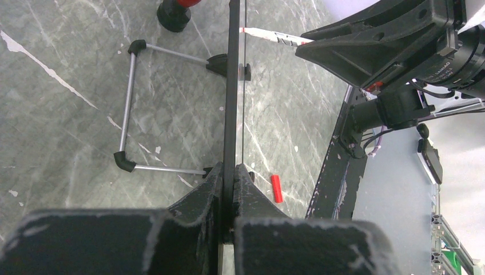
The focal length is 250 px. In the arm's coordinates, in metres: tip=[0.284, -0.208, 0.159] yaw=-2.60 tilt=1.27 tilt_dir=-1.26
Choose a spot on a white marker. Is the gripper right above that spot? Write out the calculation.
White marker: at (291, 40)
Going straight down, the gripper lands at: (152, 189)
Offset right in the image ≈ 0.081 m
Offset up in the image ≈ 0.145 m
Image right, in the arm's axes = (cos(yaw), sin(yaw)) = (cos(-2.60), sin(-2.60)) = (-0.857, -0.516)
Image up, in the arm's axes = (-sin(yaw), cos(yaw)) = (0.516, -0.857)
Move = offset right · image right + offset up · image up = 0.081 · (-0.857, -0.516) + 0.145 · (0.516, -0.857) = (0.005, -0.166) m
New position = tip + move = (0.284, -0.208) + (0.005, -0.166) = (0.289, -0.374) m
Length of the move = √(0.005² + (-0.166)²) = 0.166 m
Lined up (within 0.02 m)? 0.166 ≥ 0.02, so no
